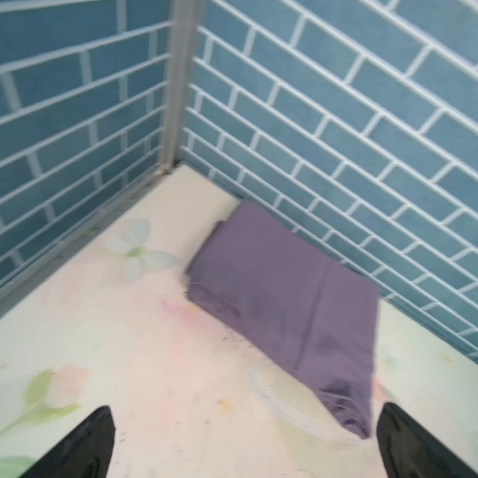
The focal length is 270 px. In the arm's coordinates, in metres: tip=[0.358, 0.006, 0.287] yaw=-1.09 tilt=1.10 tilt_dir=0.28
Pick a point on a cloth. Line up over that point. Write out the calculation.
Cloth: pixel (266, 283)
Where the gripper would land: (155, 444)
Gap right in the picture ~ 0.135 m
Gap up in the picture ~ 0.203 m
Picture right, in the arm's axes = (cos(yaw), sin(yaw)) = (cos(-1.09), sin(-1.09)) = (0.462, -0.887)
Picture up, in the arm's axes = (-sin(yaw), cos(yaw)) = (0.887, 0.462)
Move = gap right * picture right + gap up * picture up = 0.135 * (0.462, -0.887) + 0.203 * (0.887, 0.462) = (0.242, -0.026) m
Goal = tip + move = (0.358, 0.006) + (0.242, -0.026) = (0.600, -0.020) m
Distance to move = sqrt(0.242**2 + (-0.026)**2) = 0.243 m
Already lined up (within 0.02 m)? 0.243 >= 0.02, so no
